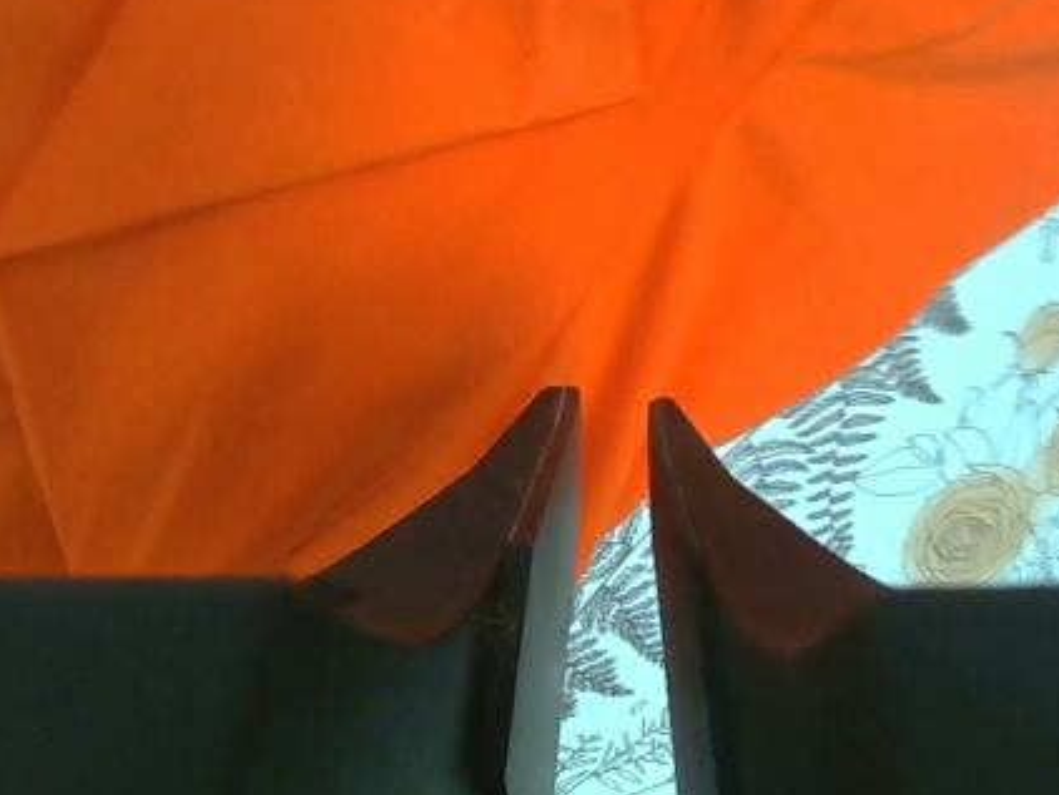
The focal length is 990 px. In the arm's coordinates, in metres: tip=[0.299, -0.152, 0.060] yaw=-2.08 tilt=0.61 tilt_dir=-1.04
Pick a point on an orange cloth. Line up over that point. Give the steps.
Orange cloth: at (342, 66)
Spot straight below the gripper: (529, 309)
Gap right in the image ≈ -0.031 m
Gap up in the image ≈ 0.047 m
Image right, in the arm's axes = (cos(yaw), sin(yaw)) = (cos(-2.08), sin(-2.08)) = (-0.487, -0.873)
Image up, in the arm's axes = (-sin(yaw), cos(yaw)) = (0.873, -0.487)
Move = gap right · image right + gap up · image up = -0.031 · (-0.487, -0.873) + 0.047 · (0.873, -0.487) = (0.056, 0.004) m
Target = tip + move = (0.299, -0.152) + (0.056, 0.004) = (0.355, -0.148) m
Distance to move = √(0.056² + 0.004²) = 0.056 m
Lined up before the move (within 0.02 m)? 0.056 ≥ 0.02, so no
